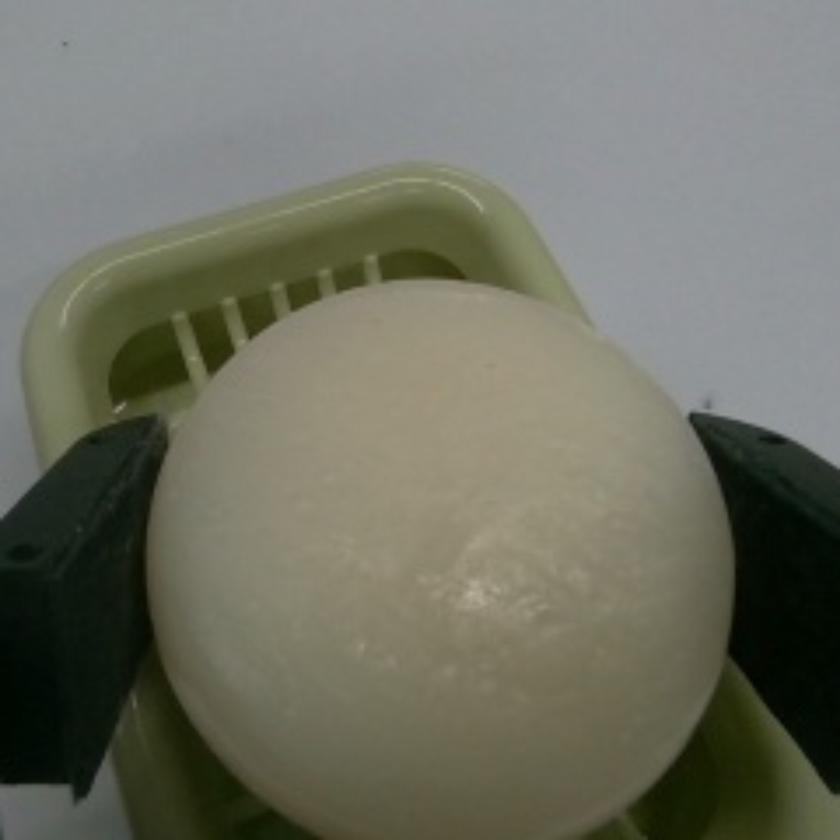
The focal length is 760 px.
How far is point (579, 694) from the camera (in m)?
0.068
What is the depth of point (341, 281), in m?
0.135
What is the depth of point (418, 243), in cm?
13.4
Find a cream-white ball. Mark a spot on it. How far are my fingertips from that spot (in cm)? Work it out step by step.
Where the fingertips would meet: pixel (408, 470), depth ≈ 11.4 cm
Cream-white ball: pixel (442, 568), depth ≈ 7.0 cm
Ahead = object depth - fingertip depth = 7.0 - 11.4 = -4.4 cm
Right of the fingertips ≈ 0.0 cm
Down from the fingertips ≈ 0.6 cm
Straight-line distance = √(ahead² + right² + down²) = √((-4.4)² + 0.0² + 0.6²) = 4.4 cm
